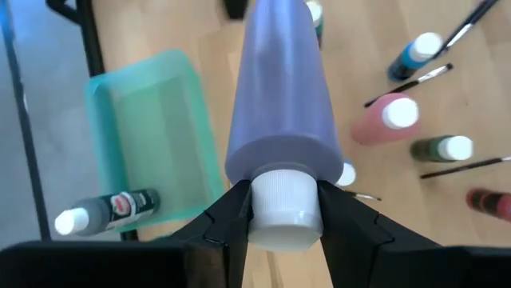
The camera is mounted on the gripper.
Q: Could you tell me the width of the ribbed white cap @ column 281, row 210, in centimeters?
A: Approximately 2.3 cm
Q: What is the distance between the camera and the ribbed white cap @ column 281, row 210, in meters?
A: Approximately 0.084 m
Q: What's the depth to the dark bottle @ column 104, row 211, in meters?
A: Approximately 0.336 m
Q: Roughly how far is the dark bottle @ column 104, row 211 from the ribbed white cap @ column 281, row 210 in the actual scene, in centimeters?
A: Approximately 33.3 cm
